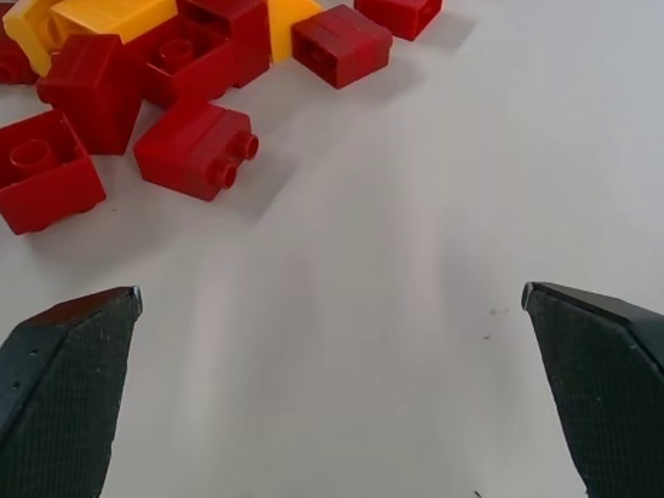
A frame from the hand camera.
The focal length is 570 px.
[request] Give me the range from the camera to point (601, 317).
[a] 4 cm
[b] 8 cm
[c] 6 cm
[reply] [b] 8 cm
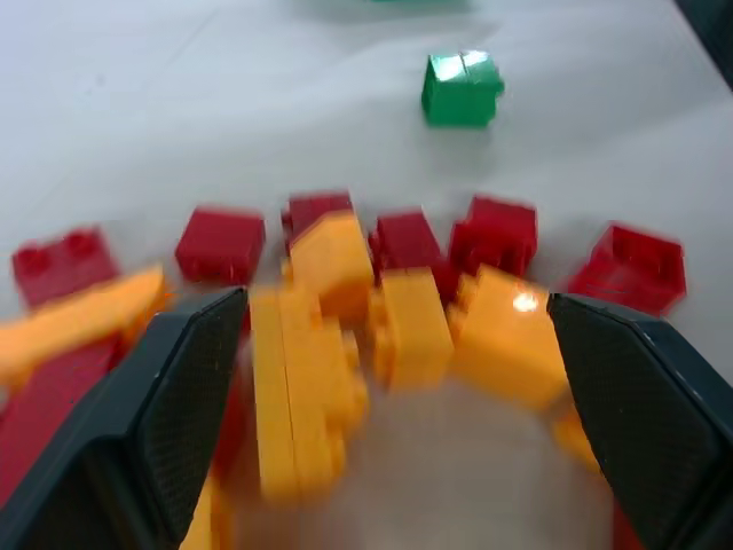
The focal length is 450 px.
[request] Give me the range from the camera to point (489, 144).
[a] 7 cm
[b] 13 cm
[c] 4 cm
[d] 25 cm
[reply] [d] 25 cm
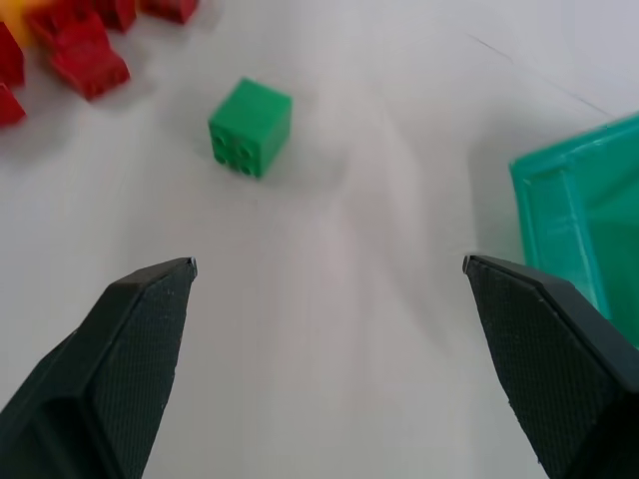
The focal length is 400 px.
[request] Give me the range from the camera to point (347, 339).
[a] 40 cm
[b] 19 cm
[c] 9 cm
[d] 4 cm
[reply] [b] 19 cm
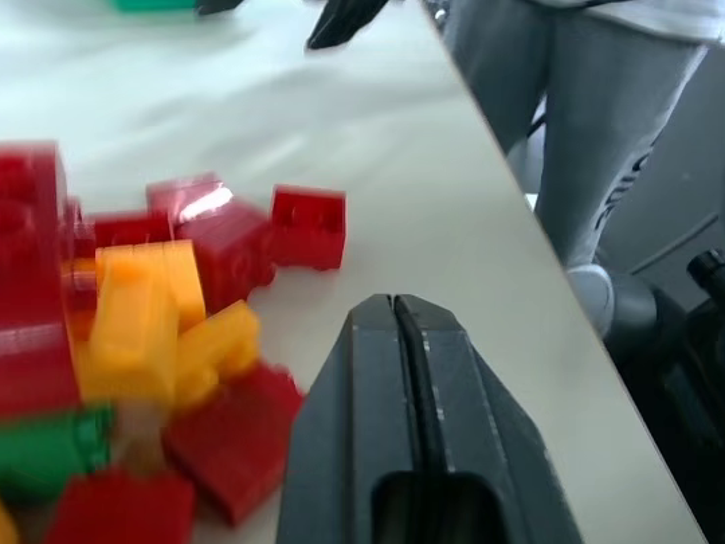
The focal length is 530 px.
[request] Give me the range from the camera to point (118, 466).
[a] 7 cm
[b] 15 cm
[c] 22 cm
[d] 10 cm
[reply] [b] 15 cm
